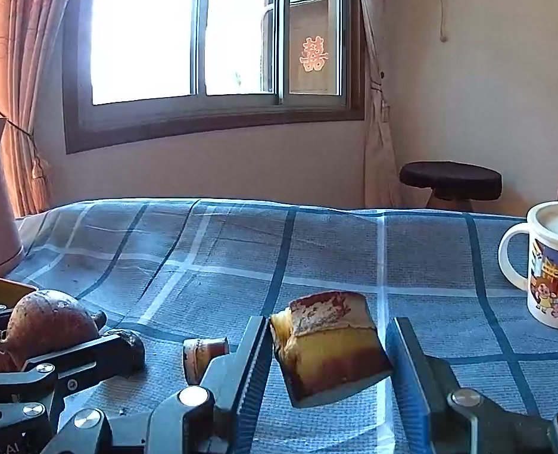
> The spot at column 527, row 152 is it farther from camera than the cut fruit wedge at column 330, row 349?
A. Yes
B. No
A
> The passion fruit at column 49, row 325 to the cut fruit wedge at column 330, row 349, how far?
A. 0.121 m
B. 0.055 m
A
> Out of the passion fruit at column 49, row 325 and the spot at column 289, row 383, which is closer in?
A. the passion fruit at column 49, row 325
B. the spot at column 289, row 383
B
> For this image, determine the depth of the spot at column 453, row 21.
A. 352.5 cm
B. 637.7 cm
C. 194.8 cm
C
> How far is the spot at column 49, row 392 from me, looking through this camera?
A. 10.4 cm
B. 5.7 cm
A
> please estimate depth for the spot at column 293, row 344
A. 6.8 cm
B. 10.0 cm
B
